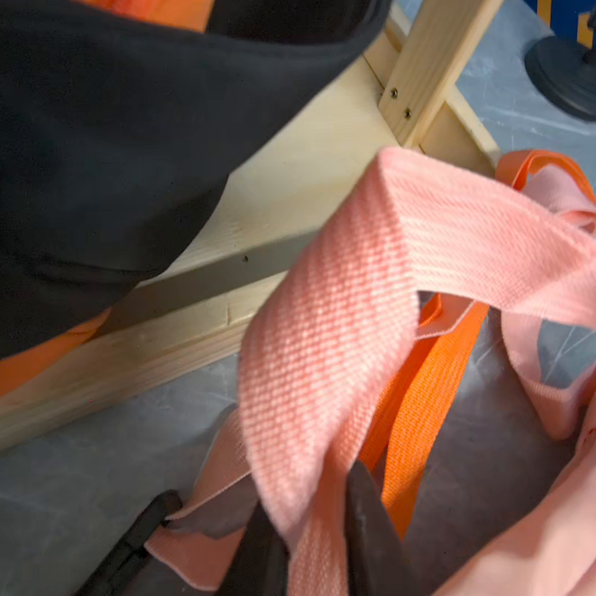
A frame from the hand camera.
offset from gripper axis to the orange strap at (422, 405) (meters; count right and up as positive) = [0.055, -0.063]
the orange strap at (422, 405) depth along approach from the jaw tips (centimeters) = 8.6
